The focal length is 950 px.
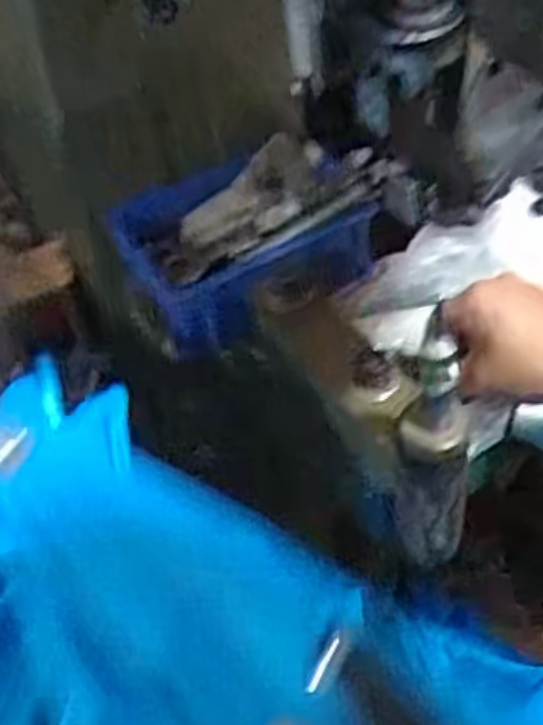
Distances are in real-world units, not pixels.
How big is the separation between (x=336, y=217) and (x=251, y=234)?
0.05m

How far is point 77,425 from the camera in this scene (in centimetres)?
43.0

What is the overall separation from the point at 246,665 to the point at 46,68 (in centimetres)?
44.4

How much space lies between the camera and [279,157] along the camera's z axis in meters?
0.58

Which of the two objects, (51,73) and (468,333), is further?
(51,73)

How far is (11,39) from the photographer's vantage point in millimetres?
601

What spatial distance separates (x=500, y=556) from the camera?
48.10 inches

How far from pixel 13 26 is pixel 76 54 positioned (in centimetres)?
3.6

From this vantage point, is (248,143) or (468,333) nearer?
(468,333)

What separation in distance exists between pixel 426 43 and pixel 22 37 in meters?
0.39

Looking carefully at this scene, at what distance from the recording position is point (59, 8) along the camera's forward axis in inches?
22.13

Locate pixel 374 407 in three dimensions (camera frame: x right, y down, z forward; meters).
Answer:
(0.054, 0.024, 0.497)

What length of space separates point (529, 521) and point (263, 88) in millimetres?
789

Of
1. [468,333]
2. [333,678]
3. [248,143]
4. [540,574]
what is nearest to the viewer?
[333,678]

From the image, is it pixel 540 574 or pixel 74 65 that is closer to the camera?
pixel 74 65

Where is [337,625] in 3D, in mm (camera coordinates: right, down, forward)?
(20, 81, 285)

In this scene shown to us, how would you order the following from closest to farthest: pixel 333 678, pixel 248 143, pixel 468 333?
pixel 333 678
pixel 468 333
pixel 248 143

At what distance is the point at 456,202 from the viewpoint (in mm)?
362

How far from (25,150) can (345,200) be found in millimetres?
245

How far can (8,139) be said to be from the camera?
680 millimetres

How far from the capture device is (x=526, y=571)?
122.0cm

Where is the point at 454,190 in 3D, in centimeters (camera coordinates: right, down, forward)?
(6.8, -6.3, 35.7)

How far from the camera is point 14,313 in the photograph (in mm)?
641
